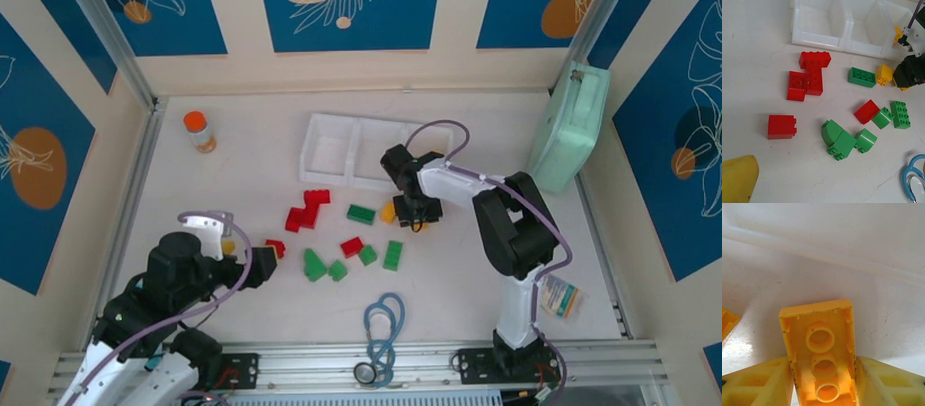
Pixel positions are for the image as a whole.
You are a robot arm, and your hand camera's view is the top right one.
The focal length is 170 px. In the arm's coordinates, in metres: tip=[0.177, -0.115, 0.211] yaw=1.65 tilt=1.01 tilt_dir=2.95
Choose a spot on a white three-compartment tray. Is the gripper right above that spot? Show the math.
White three-compartment tray: pixel (821, 40)
Where the gripper would land: (789, 182)
Error right in the image: about 0.025 m
Error up in the image: about 0.282 m
Image right, in the arm's axes = (cos(yaw), sin(yaw)) = (cos(1.65), sin(1.65)) = (-0.079, 0.997)
Image up, in the arm's axes = (-sin(yaw), cos(yaw)) = (-0.997, -0.079)
Move = error right * image right + error up * image up = 0.025 * (-0.079, 0.997) + 0.282 * (-0.997, -0.079) = (-0.283, 0.003) m
Goal = tip + move = (0.177, -0.115) + (-0.283, 0.003) = (-0.106, -0.112) m
Distance to move = sqrt((-0.283)^2 + 0.003^2) = 0.283 m
Lined up (within 0.02 m)? 0.283 >= 0.02, so no
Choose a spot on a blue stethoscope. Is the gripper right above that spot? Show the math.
Blue stethoscope: pixel (915, 177)
Where the gripper would land: (789, 182)
Error right in the image: about 0.258 m
Error up in the image: about 0.013 m
Image right, in the arm's axes = (cos(yaw), sin(yaw)) = (cos(1.65), sin(1.65)) = (-0.079, 0.997)
Image up, in the arm's axes = (-sin(yaw), cos(yaw)) = (-0.997, -0.079)
Move = error right * image right + error up * image up = 0.258 * (-0.079, 0.997) + 0.013 * (-0.997, -0.079) = (-0.033, 0.256) m
Goal = tip + move = (0.177, -0.115) + (-0.033, 0.256) = (0.144, 0.141) m
Distance to move = sqrt((-0.033)^2 + 0.256^2) = 0.258 m
Lined up (within 0.02 m)? 0.258 >= 0.02, so no
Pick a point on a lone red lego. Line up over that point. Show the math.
Lone red lego: pixel (781, 126)
Where the gripper would land: (789, 182)
Error right in the image: about -0.027 m
Error up in the image: about 0.078 m
Image right, in the arm's axes = (cos(yaw), sin(yaw)) = (cos(1.65), sin(1.65)) = (-0.079, 0.997)
Image up, in the arm's axes = (-sin(yaw), cos(yaw)) = (-0.997, -0.079)
Move = error right * image right + error up * image up = -0.027 * (-0.079, 0.997) + 0.078 * (-0.997, -0.079) = (-0.076, -0.033) m
Goal = tip + move = (0.177, -0.115) + (-0.076, -0.033) = (0.101, -0.148) m
Distance to move = sqrt((-0.076)^2 + (-0.033)^2) = 0.083 m
Lined up already (within 0.02 m)? 0.083 >= 0.02, so no
